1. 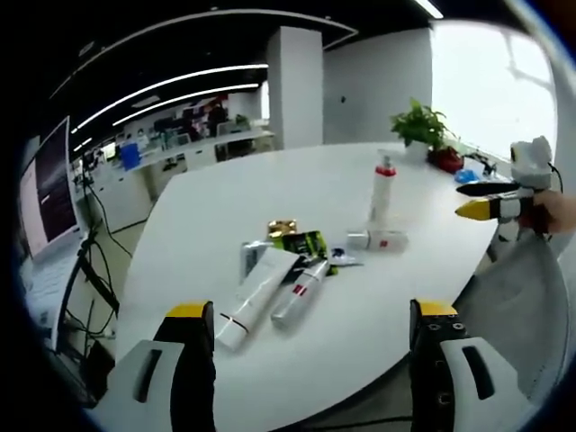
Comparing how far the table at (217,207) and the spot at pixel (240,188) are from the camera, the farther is the spot at pixel (240,188).
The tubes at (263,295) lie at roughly 9 inches from the camera.
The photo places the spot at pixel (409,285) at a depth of 10 inches.
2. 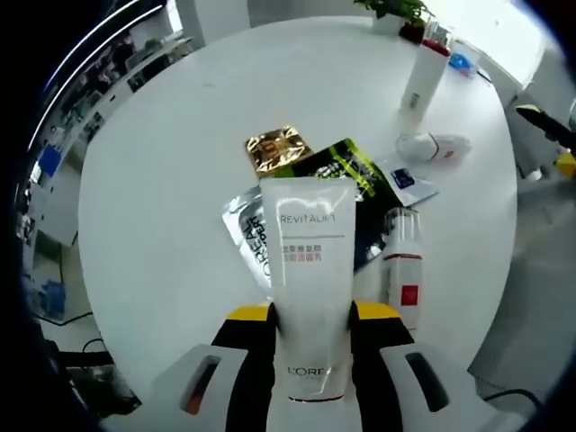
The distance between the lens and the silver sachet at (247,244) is 6 inches.
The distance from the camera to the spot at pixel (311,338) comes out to 4 inches.
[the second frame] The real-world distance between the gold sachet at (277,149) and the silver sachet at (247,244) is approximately 4 inches.
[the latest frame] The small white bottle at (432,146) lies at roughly 7 inches from the camera.
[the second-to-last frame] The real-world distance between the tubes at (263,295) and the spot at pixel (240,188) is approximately 19 inches.
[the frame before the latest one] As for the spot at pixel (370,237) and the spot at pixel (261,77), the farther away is the spot at pixel (261,77).
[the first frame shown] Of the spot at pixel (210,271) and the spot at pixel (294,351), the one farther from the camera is the spot at pixel (210,271).
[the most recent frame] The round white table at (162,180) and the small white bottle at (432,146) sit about 13 inches from each other.
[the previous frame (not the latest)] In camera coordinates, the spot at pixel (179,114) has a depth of 139 inches.
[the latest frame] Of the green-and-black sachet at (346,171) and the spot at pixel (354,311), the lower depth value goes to the spot at pixel (354,311).
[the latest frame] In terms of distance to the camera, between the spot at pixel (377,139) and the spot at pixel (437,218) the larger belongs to the spot at pixel (377,139).
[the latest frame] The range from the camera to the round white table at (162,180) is 8 inches.
